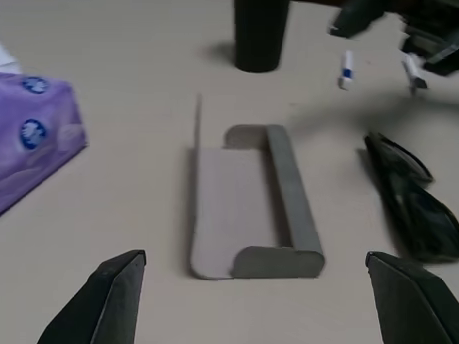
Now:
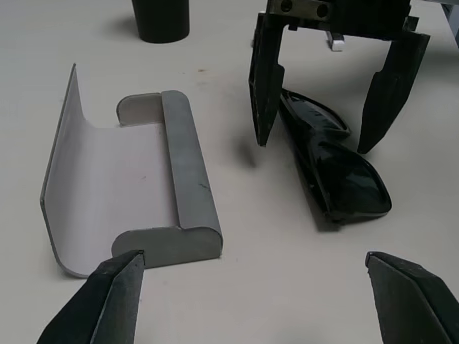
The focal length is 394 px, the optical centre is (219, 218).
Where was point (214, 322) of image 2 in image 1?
[317, 331]
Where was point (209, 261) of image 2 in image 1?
[312, 280]
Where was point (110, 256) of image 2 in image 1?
[228, 264]
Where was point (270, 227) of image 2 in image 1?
[361, 257]
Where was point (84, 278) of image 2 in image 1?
[209, 279]
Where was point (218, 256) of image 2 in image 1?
[316, 276]
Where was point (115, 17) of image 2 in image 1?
[211, 43]
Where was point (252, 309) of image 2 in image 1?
[349, 324]
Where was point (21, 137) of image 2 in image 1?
[139, 148]
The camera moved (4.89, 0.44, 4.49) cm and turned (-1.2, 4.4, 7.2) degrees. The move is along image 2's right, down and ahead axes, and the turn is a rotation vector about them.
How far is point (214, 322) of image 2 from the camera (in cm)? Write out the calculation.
Match in image 1: (317, 331)
Lens distortion: small
Without the rotation = (317, 331) rotated by (1.2, -4.4, -7.2) degrees = (298, 309)
Disparity in x = 298 - 214 = 84 px
Pixels from centre = 298 - 219 = 79 px
Depth = (focal length × move right - pixels from centre × move ahead) / disparity = (394 × 4.89 - 79 × 4.49) / 84 = (1926.66 - 354.71) / 84 = 1571.95 / 84 = 18.7 cm
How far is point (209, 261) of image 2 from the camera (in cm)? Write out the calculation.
Match in image 1: (312, 280)
Lens distortion: small
Without the rotation = (312, 280) rotated by (1.2, -4.4, -7.2) degrees = (287, 261)
Disparity in x = 287 - 209 = 78 px
Pixels from centre = 287 - 219 = 68 px
Depth = (focal length × move right - pixels from centre × move ahead) / disparity = (394 × 4.89 - 68 × 4.49) / 78 = (1926.66 - 305.32) / 78 = 1621.34 / 78 = 20.8 cm
